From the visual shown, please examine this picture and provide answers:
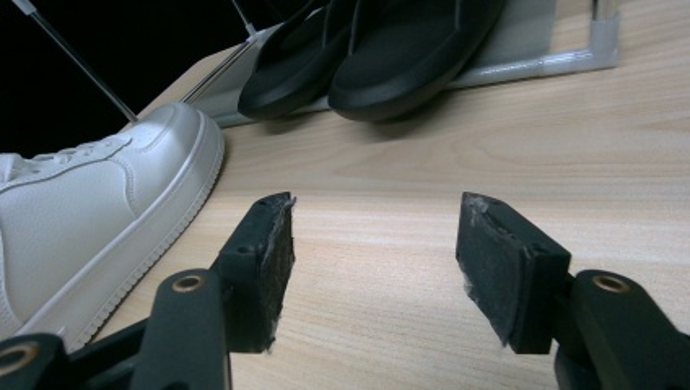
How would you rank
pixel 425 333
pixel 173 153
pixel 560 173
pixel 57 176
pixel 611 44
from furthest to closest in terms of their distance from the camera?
1. pixel 173 153
2. pixel 57 176
3. pixel 611 44
4. pixel 560 173
5. pixel 425 333

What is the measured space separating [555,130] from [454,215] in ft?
0.219

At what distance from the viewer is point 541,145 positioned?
0.170 metres

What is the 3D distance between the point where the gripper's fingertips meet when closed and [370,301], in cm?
5.7

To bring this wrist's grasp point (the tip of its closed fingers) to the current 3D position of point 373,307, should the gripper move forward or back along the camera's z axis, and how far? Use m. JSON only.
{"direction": "forward", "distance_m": 0.038}

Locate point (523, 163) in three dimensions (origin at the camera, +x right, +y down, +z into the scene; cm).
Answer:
(8.5, -1.5, 16.7)

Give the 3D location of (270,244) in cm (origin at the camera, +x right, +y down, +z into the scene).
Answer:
(-1.6, 1.1, 7.7)

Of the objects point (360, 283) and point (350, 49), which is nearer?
point (360, 283)

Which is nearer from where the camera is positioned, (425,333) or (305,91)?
(425,333)

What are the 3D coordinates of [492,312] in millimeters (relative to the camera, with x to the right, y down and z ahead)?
(34, 28, 82)

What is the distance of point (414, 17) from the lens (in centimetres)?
25.9

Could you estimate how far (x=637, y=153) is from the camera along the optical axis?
0.475 ft

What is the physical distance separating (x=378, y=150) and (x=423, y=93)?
4.6 cm

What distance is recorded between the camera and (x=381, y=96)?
0.198 m

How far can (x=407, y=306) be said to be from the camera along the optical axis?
14.4 cm

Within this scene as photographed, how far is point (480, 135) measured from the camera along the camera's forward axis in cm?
19.3

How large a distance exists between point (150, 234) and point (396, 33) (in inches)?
8.73

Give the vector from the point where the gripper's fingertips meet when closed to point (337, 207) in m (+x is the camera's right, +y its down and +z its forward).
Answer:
(-0.013, 0.001, 0.092)

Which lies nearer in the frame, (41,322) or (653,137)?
(653,137)

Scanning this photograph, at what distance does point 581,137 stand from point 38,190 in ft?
0.962

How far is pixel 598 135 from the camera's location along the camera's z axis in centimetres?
16.0

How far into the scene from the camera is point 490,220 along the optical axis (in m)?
0.084

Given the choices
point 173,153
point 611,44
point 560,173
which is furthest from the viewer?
point 173,153

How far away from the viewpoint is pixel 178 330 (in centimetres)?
5.5

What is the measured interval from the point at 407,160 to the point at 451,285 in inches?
3.37

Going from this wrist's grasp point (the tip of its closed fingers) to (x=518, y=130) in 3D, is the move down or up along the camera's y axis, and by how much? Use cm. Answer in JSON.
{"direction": "up", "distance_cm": 4.0}
